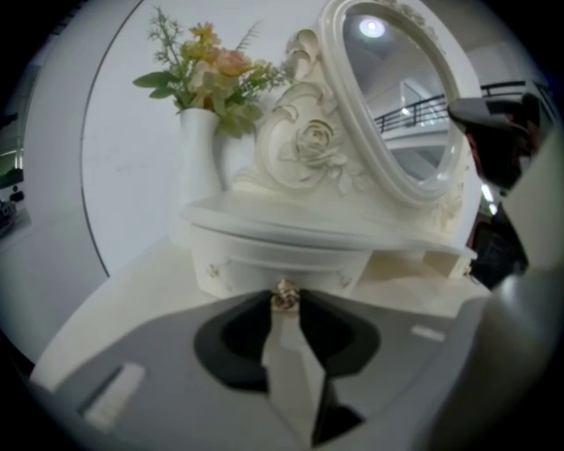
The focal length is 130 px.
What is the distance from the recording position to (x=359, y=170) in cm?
20.4

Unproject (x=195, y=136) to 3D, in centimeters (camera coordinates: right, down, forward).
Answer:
(-11.6, -11.7, 13.8)

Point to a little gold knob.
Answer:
[284, 297]

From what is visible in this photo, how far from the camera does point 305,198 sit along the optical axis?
21.6 cm

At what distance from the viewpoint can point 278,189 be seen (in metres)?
0.207

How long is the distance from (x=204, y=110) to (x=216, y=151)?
0.263ft

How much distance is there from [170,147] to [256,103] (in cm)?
16.4

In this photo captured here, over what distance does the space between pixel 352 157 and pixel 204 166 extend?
231 millimetres

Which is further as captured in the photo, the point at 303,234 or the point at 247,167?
the point at 247,167

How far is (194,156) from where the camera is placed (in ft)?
0.483

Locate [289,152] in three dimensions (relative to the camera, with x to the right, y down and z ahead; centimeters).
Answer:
(0.9, -10.9, 18.5)

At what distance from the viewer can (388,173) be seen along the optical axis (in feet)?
0.635

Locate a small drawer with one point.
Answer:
(273,261)

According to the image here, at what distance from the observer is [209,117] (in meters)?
0.133

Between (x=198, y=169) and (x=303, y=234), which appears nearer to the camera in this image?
(x=303, y=234)

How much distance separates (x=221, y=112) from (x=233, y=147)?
7.2cm

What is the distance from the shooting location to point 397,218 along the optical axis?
0.237 metres

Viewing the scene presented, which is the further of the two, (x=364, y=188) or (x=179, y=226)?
(x=364, y=188)

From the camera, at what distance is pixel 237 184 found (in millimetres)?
204
